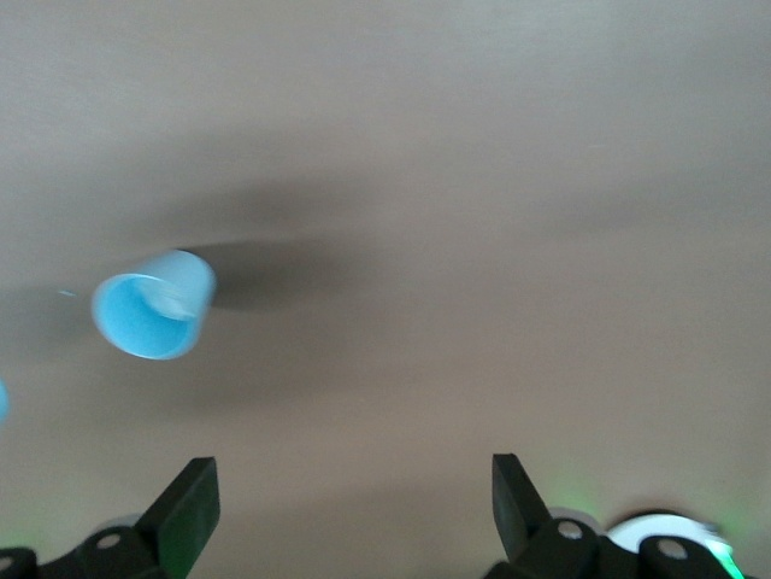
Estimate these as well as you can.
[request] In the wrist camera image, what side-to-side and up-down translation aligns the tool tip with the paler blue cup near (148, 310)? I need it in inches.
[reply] 7.6in left, then 0.6in up
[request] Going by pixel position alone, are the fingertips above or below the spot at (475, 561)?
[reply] Above
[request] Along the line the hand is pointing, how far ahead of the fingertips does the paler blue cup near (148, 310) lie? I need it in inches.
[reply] Approx. 9.5in
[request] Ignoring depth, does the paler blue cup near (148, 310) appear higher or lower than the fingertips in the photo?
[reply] Higher
